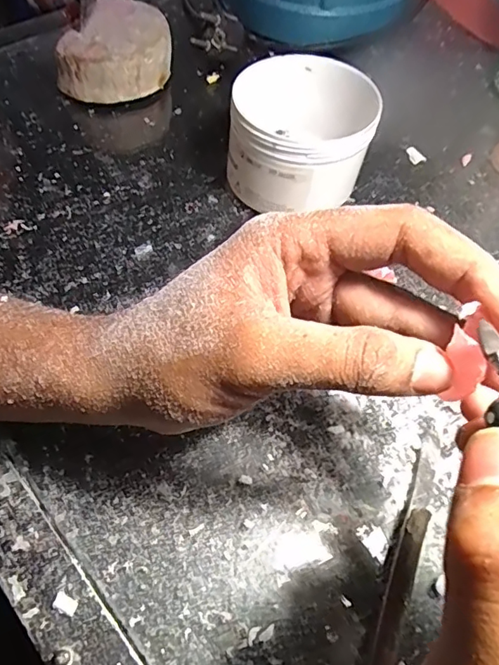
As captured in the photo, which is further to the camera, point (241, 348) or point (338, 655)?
point (338, 655)

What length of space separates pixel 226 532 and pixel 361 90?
31.4 centimetres

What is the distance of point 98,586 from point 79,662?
3.1 centimetres

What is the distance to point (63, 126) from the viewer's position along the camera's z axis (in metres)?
0.40

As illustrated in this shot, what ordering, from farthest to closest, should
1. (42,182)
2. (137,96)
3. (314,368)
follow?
(137,96) → (42,182) → (314,368)

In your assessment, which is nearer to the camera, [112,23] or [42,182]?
[42,182]

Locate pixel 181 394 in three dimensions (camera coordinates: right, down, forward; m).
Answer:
(-0.024, 0.022, 0.165)

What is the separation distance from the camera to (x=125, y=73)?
388 millimetres

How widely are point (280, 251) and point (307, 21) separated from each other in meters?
0.36

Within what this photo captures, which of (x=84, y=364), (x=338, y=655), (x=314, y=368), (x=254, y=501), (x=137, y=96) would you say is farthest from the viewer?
(x=137, y=96)

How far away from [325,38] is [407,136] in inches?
5.12

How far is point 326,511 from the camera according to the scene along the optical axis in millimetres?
239

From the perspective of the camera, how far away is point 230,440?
0.834 ft

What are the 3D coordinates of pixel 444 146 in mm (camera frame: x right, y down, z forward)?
(144, -138, 416)

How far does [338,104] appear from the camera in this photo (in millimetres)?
381

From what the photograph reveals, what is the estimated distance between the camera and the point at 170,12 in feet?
1.62

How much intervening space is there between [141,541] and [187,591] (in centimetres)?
3.1

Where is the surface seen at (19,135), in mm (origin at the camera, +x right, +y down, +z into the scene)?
(-180, -149, 380)

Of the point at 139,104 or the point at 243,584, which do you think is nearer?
the point at 243,584

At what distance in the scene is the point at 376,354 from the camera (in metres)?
0.15

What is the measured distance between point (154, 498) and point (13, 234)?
20.3 centimetres

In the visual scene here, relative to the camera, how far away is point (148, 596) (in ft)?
0.67

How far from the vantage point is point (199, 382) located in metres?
0.16
